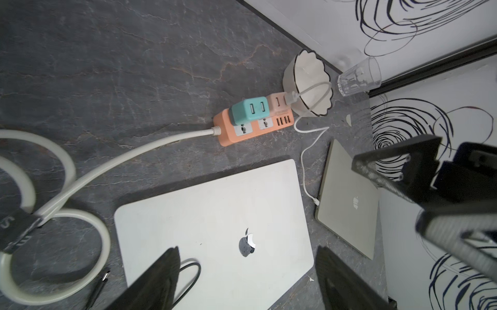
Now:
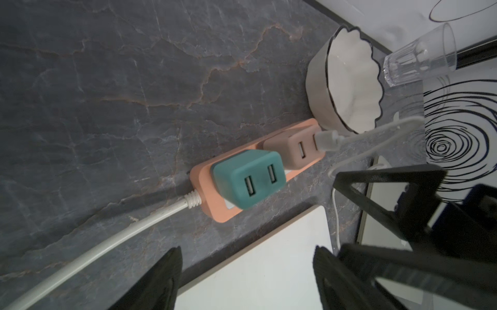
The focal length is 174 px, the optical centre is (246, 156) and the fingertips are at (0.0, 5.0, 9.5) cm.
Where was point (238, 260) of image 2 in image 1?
[240, 173]
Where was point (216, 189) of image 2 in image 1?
[231, 121]
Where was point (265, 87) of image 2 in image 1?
[257, 79]
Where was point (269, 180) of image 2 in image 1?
[261, 109]
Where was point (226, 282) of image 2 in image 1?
[232, 185]
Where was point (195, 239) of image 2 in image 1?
[214, 158]
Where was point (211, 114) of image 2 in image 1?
[226, 88]
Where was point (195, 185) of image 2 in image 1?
[217, 123]
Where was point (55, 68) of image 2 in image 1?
[152, 48]
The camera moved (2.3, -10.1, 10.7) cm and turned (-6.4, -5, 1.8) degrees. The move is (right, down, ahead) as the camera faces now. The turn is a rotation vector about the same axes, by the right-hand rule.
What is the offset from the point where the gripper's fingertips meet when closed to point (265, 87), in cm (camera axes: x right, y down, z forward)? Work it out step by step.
Same point in image 1: (257, 79)
Lens distortion: small, but non-square pixels can throw off triangulation
Estimated depth: about 21.4 cm
Right of the camera: about 2.3 cm
Down from the camera: about -8.0 cm
Offset = (right, down, depth) - fingertips = (2.3, -8.0, 21.4) - (0.0, 5.0, 9.5) = (2.3, -13.0, 11.9) cm
Would closing now pinch that exact spot? no
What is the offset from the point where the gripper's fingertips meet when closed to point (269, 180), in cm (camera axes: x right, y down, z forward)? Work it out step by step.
Same point in image 1: (261, 109)
Lens distortion: small
Corrected for the turn = (261, 109) rotated by (6.4, 5, -1.8) degrees = (275, 86)
Disparity in y = 86 - 180 = -94 px
Pixels from centre = 86 - 156 = -70 px
Depth = (focal length * move down - pixels from centre * move ahead) / disparity = (174 * (-10.1) - (-70) * 10.7) / (-94) = (-1757.4 - (-749)) / (-94) = -1008.4 / (-94) = 10.7 cm
Right of the camera = (x - centre x) * depth / focal length = (269 - 246) * 10.7 / 174 = 1.4 cm
Down from the camera = (y - centre y) * depth / focal length = (180 - 156) * 10.7 / 174 = 1.5 cm
Offset = (right, down, depth) - fingertips = (1.4, 1.5, 10.7) - (0.0, 5.0, 9.5) = (1.4, -3.5, 1.2) cm
Would closing now pinch that exact spot? no
